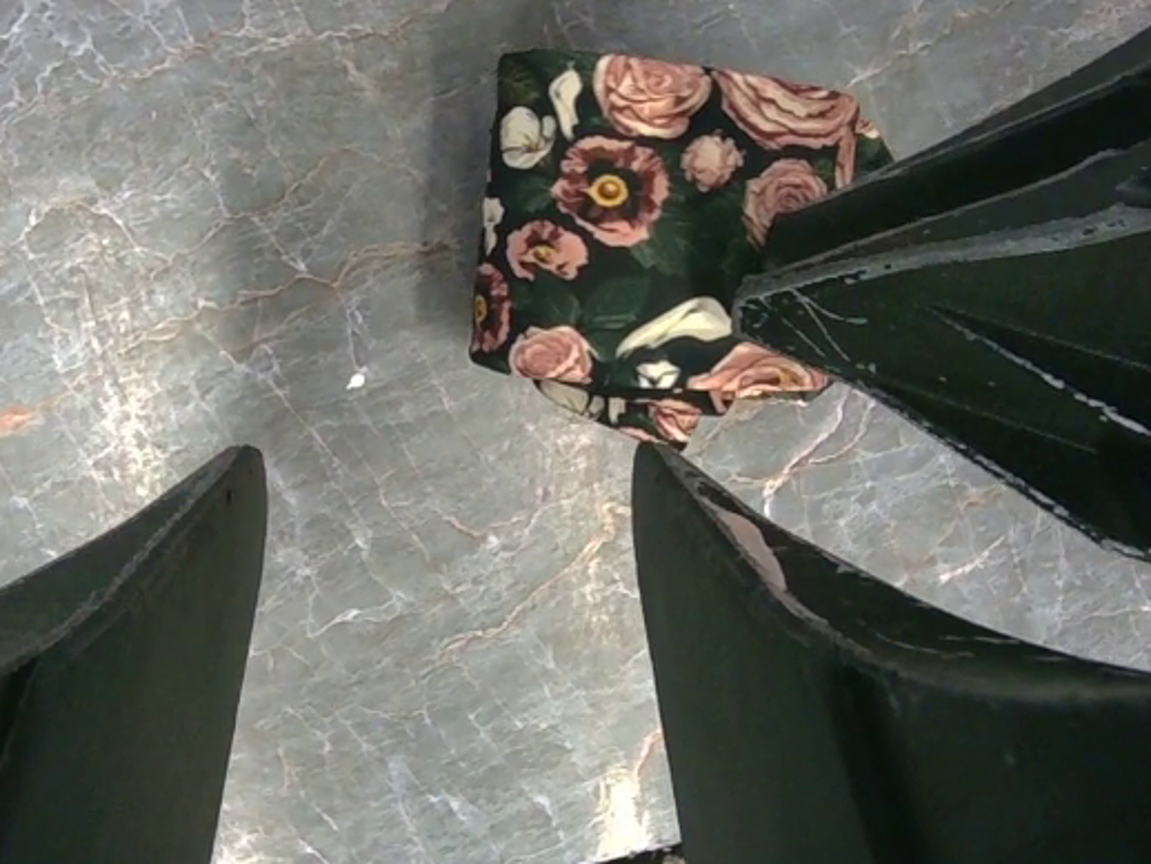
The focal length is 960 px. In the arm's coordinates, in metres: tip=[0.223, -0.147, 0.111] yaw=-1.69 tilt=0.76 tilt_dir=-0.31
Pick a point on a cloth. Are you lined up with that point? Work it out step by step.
Cloth: pixel (654, 158)
Where the gripper would land if it went straight down: (379, 363)
Gap right in the picture ~ 0.052 m
Gap up in the picture ~ 0.048 m
Picture right, in the arm's axes = (cos(yaw), sin(yaw)) = (cos(-1.69), sin(-1.69)) = (-0.119, -0.993)
Picture up, in the arm's axes = (-sin(yaw), cos(yaw)) = (0.993, -0.119)
Move = gap right * picture right + gap up * picture up = 0.052 * (-0.119, -0.993) + 0.048 * (0.993, -0.119) = (0.041, -0.057) m
New position = tip + move = (0.223, -0.147) + (0.041, -0.057) = (0.264, -0.204) m
Length of the move = sqrt(0.041**2 + (-0.057)**2) = 0.070 m
Lined up (within 0.02 m)? 0.070 >= 0.02, so no
